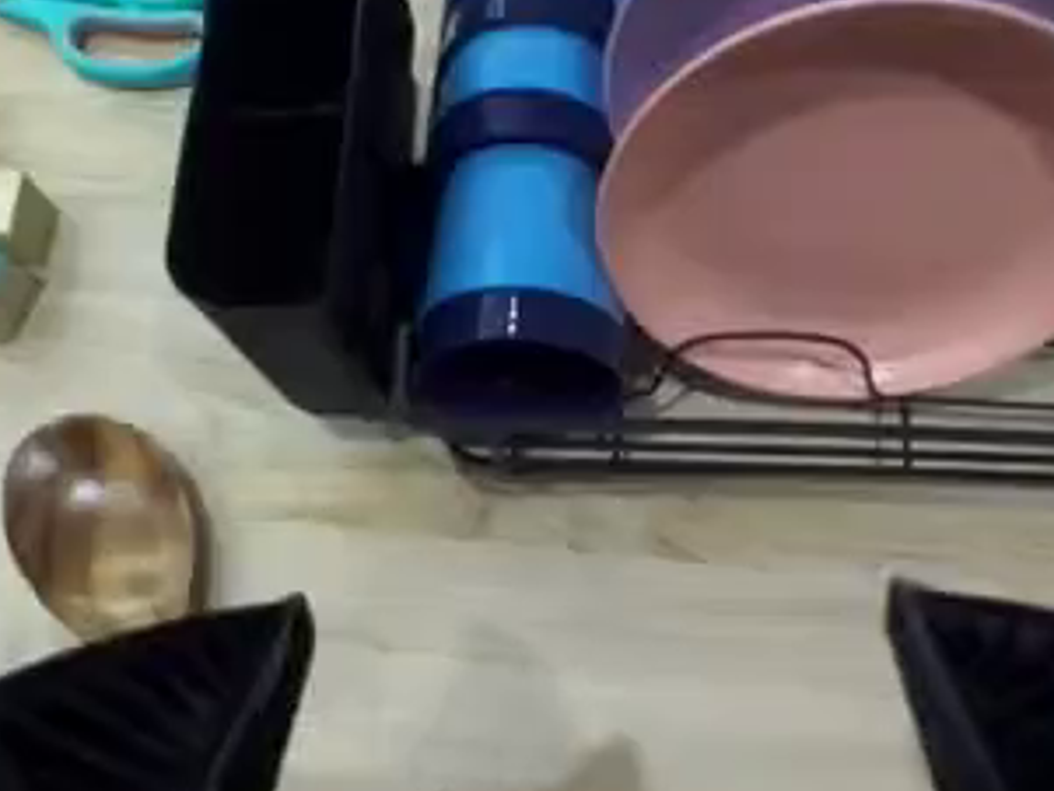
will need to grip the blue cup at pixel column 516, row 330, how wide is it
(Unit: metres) 0.061 metres
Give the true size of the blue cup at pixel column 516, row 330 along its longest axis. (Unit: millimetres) 97 millimetres
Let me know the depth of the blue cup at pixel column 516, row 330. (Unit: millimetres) 423 millimetres
